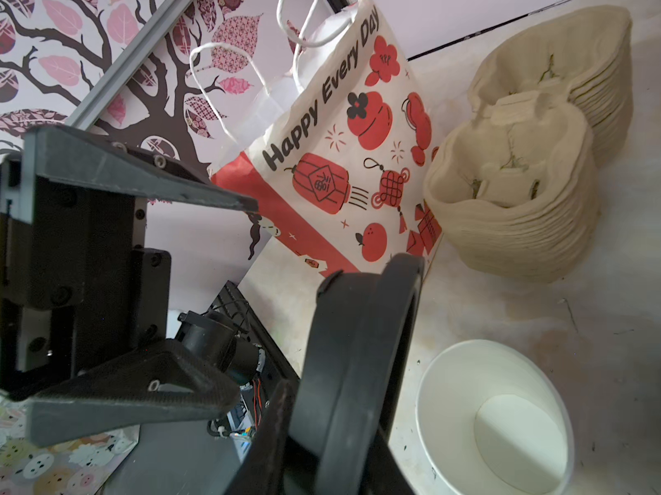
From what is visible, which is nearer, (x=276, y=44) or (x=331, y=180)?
(x=331, y=180)

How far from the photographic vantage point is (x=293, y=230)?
0.269 meters

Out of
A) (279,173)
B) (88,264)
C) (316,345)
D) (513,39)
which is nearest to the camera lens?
(316,345)

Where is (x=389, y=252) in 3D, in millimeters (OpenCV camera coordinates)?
(64, 4, 310)

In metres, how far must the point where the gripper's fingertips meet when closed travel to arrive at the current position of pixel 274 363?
0.394

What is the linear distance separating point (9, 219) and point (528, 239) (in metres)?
0.297

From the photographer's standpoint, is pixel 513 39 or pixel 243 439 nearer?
pixel 513 39

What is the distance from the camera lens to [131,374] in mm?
131

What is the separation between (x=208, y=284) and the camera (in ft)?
2.406

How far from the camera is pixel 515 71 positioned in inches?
11.47

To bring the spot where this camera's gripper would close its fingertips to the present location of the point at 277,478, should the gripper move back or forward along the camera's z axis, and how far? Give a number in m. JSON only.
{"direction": "back", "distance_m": 0.034}

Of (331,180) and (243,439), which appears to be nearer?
(331,180)

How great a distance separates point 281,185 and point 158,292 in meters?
0.120

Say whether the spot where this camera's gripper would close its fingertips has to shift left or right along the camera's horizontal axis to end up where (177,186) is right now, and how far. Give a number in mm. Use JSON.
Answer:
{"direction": "left", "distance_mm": 57}

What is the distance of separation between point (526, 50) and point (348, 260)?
265 mm

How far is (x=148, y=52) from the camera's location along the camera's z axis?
1.722 feet

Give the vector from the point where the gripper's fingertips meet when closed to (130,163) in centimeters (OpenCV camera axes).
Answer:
(-7.5, -7.8, 0.7)

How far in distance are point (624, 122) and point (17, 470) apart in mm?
1020

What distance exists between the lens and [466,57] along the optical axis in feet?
1.875

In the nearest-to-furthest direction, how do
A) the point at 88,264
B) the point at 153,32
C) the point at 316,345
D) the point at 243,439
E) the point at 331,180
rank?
the point at 316,345, the point at 88,264, the point at 331,180, the point at 243,439, the point at 153,32

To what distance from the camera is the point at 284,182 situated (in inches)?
9.35

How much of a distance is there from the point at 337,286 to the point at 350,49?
236 millimetres

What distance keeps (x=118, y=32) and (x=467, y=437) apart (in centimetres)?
80.4

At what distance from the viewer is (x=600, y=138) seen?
24.4cm

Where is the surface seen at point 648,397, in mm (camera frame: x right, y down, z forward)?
(222, 98, 207)

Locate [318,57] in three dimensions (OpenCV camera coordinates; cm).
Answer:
(-1.1, -16.1, 24.6)

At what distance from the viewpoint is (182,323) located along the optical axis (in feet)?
1.300
